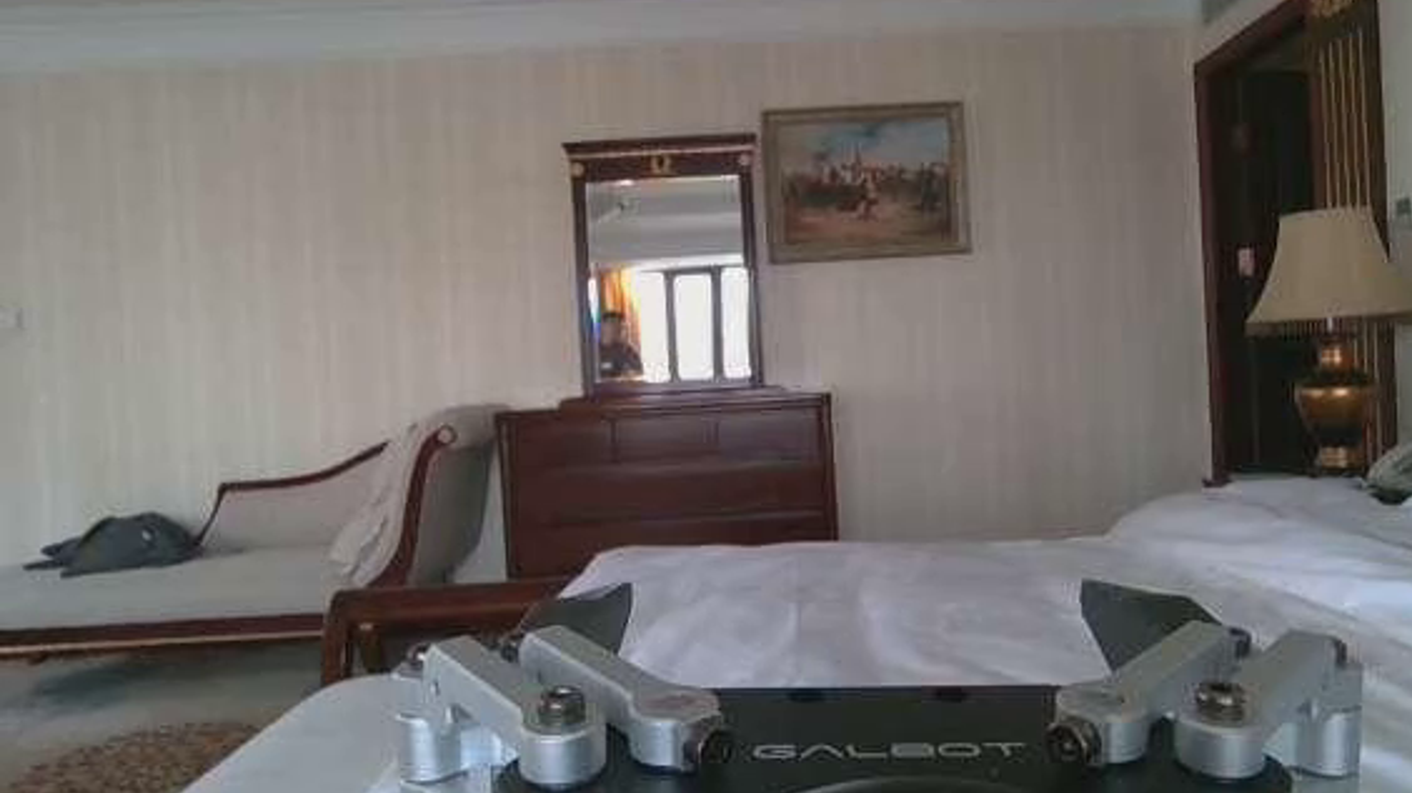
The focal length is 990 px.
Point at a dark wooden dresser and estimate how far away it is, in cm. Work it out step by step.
Location: (682, 469)
Edge pixels: (505, 494), (832, 466)
Apparent size = √((832 - 505)² + (494 - 466)²) = 328 px
Real size ≈ 112.9 cm
Depth = focal length × real size / apparent size = 990 × 112.9 / 328 = 340.8 cm
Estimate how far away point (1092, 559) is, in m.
1.731
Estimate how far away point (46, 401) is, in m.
3.755
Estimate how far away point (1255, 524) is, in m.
1.576
